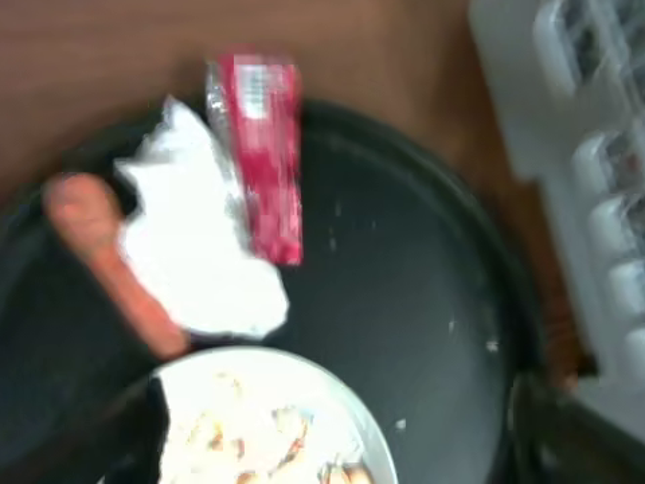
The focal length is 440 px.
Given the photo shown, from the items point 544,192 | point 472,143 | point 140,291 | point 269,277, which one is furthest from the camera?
point 472,143

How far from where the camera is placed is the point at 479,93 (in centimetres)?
35.3

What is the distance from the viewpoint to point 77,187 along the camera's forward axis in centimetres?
25.5

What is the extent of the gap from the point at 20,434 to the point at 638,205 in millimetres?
381

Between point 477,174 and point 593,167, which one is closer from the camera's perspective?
point 593,167

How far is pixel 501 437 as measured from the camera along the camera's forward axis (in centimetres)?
29.2

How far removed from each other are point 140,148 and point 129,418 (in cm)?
23.5

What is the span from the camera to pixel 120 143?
0.922ft

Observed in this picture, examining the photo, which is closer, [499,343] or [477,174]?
[499,343]

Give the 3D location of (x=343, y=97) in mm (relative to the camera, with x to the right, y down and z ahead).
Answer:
(16, -110, 332)

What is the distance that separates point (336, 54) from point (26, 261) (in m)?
0.256

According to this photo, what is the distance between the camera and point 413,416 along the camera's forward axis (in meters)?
0.286

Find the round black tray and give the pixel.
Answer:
(422, 269)

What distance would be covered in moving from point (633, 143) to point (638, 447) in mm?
243

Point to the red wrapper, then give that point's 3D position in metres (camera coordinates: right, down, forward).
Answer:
[258, 153], at (-0.041, -0.057, 0.283)

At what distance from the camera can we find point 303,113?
0.987 ft

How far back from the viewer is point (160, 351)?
0.260 meters

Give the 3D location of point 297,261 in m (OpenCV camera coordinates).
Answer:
(-0.016, 0.013, 0.296)

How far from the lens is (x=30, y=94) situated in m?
0.296
